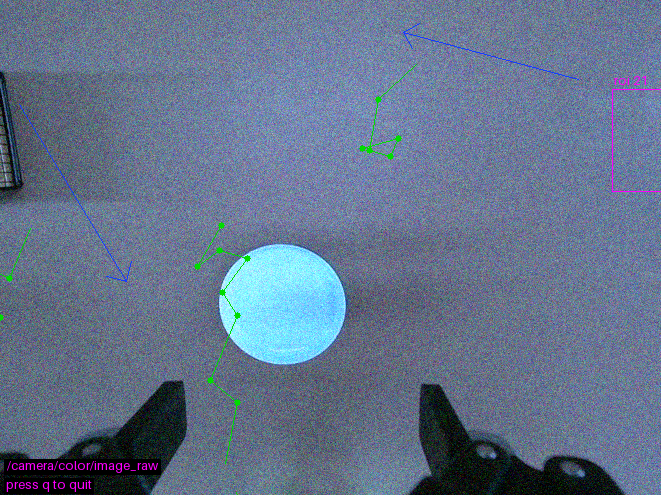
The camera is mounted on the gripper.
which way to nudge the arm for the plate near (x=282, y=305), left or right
left

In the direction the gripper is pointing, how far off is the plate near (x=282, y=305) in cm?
43.2

